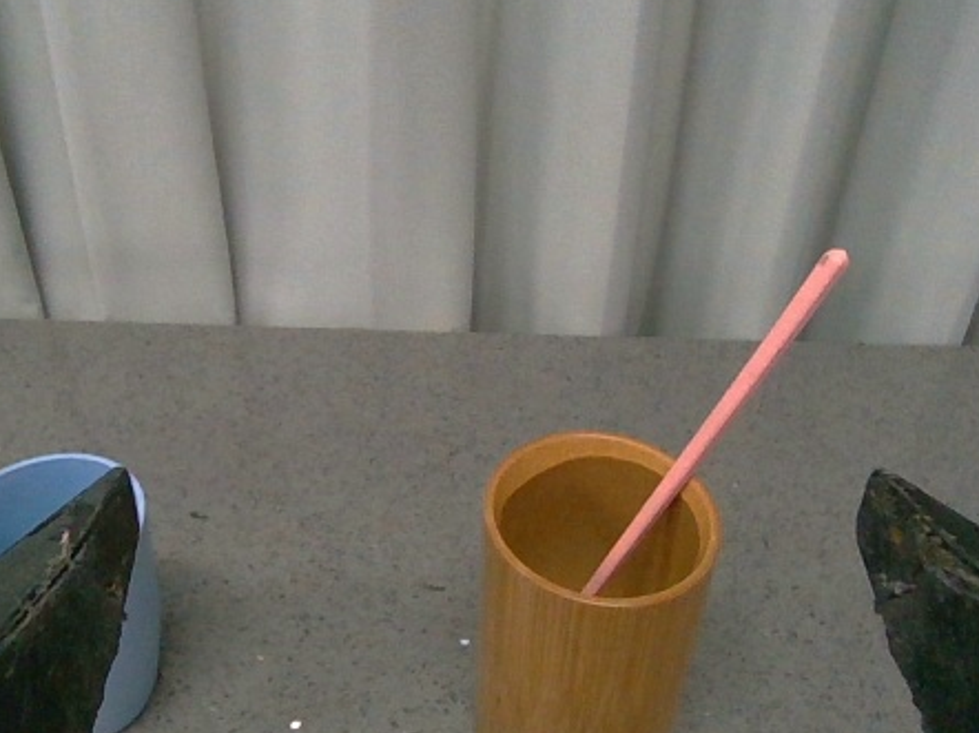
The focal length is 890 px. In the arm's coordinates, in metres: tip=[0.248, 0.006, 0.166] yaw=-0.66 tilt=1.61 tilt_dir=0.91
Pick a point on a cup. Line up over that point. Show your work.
Cup: at (579, 672)
Spot straight below the gripper: below the picture
Offset right in the picture ≈ 0.044 m
Offset up in the picture ≈ 0.126 m
Picture right, in the arm's axes = (cos(yaw), sin(yaw)) = (cos(-0.66), sin(-0.66)) = (0.790, -0.613)
Picture up, in the arm's axes = (-sin(yaw), cos(yaw)) = (0.613, 0.790)
Move = offset right × picture right + offset up × picture up = 0.044 × (0.790, -0.613) + 0.126 × (0.613, 0.790) = (0.112, 0.073) m
Goal = tip + move = (0.248, 0.006) + (0.112, 0.073) = (0.360, 0.079) m
Distance to move = √(0.112² + 0.073²) = 0.134 m
Already lined up (within 0.02 m)? 0.134 ≥ 0.02, so no
